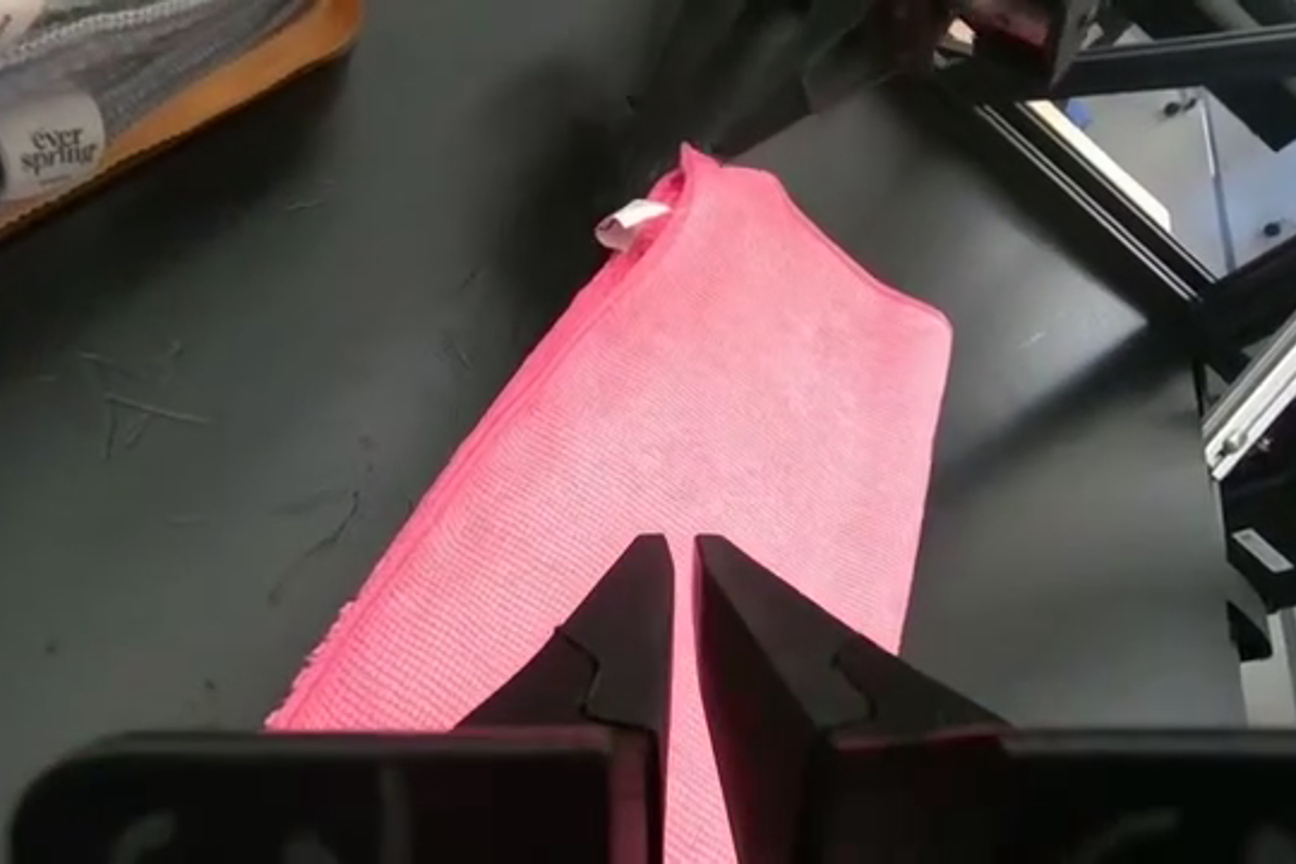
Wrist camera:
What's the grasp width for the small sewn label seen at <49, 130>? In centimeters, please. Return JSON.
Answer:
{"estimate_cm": 2.4}
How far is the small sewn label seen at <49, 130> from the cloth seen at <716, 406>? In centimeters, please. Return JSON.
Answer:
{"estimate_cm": 18.6}
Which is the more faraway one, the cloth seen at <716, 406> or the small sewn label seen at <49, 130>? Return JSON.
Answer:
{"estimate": "cloth"}
